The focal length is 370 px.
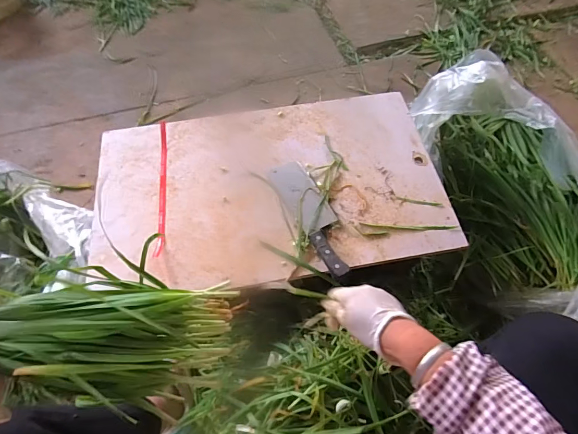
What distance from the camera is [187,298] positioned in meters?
0.443

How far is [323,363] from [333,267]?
15.4 cm

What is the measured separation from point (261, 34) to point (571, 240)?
4.374 ft

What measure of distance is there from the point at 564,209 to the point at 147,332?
0.864 m

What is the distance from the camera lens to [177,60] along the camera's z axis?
1468mm

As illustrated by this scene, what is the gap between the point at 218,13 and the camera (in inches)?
64.38

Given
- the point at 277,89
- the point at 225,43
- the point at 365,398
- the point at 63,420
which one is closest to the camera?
the point at 63,420

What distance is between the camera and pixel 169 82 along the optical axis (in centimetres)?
141.2

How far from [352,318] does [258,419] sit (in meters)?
0.268

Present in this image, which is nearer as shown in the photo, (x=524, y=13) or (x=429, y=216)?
(x=429, y=216)

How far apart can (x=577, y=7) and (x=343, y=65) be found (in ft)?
4.181

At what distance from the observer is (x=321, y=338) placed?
635mm

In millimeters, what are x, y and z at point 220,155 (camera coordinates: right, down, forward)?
(-144, -131, 806)

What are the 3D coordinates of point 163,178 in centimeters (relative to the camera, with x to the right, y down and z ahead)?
(-25.2, -7.9, 77.6)

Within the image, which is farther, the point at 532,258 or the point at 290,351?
the point at 532,258

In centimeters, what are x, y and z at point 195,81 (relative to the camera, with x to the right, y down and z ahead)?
(-34.2, -50.2, 140.8)

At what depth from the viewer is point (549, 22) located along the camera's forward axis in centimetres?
159.5

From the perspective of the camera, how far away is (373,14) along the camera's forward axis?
162.6 cm

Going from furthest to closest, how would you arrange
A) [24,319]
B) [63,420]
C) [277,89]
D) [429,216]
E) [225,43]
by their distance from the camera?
1. [225,43]
2. [277,89]
3. [429,216]
4. [63,420]
5. [24,319]

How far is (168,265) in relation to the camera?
66.5 cm

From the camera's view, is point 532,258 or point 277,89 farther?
point 277,89

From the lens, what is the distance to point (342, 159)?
777 mm

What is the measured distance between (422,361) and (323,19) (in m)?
1.594
